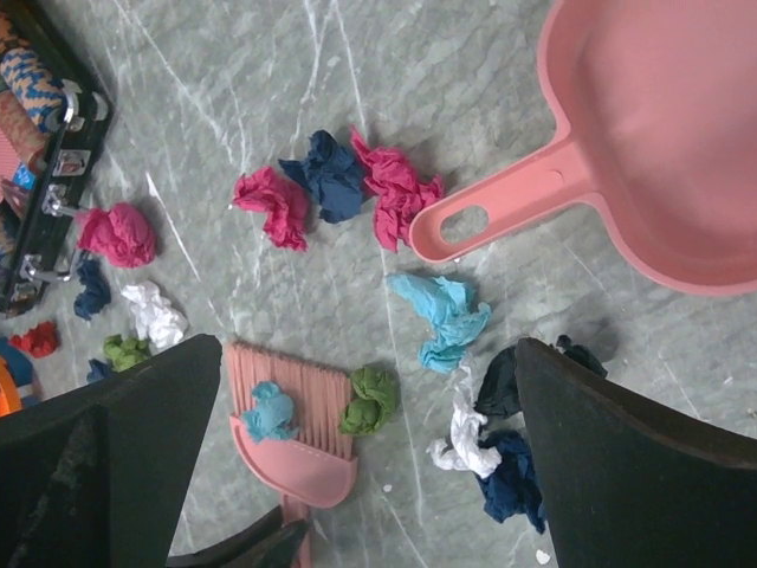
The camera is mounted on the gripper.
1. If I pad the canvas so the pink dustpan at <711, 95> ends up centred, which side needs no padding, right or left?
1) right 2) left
2) left
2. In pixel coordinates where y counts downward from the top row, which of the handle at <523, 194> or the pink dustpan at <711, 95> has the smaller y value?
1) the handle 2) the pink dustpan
2) the pink dustpan
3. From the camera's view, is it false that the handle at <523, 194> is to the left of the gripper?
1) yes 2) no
1) yes
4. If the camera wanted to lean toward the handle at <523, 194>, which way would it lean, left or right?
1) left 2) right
2) right
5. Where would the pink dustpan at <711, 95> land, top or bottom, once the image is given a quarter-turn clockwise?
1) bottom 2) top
1) bottom
